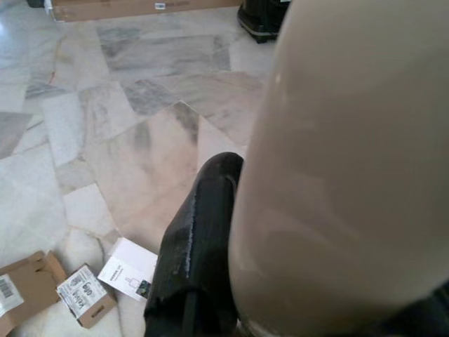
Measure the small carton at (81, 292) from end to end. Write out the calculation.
Physical size ≈ 12.2 cm
Opposite edges: (69, 276), (101, 317)
Apparent size = √((101 − 69)² + (317 − 276)²) = 52 px
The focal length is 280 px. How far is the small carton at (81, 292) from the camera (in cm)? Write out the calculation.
Depth = focal length × physical size ÷ apparent size = 280 × 12.2 ÷ 52 = 65.7 cm
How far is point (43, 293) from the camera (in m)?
0.658
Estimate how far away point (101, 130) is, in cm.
96.7
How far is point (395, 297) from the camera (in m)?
0.063
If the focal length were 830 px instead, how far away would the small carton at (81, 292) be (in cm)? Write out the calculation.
Depth = focal length × physical size ÷ apparent size = 830 × 12.2 ÷ 52 = 194.7 cm
